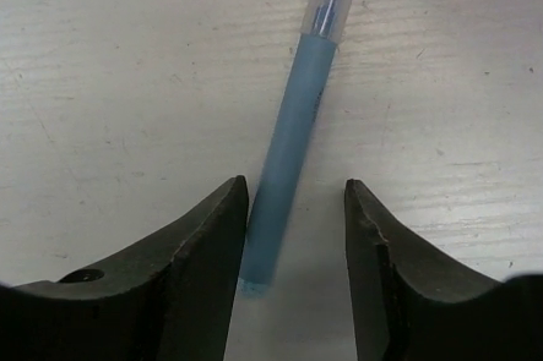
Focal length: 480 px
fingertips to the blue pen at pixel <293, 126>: 2.1 centimetres
